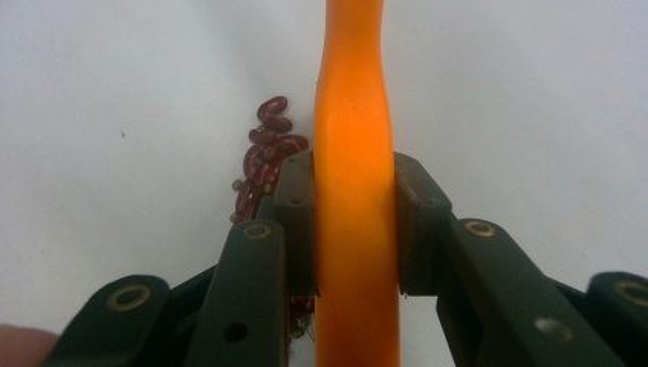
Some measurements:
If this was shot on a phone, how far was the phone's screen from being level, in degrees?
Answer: about 8°
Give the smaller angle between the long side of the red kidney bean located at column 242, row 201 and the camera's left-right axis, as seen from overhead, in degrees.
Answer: about 65°
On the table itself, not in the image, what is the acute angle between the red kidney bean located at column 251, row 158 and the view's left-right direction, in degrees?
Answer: about 83°
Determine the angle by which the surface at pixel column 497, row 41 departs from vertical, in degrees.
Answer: about 90°
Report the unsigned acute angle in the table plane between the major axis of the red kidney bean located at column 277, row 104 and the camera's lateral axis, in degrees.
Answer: about 28°
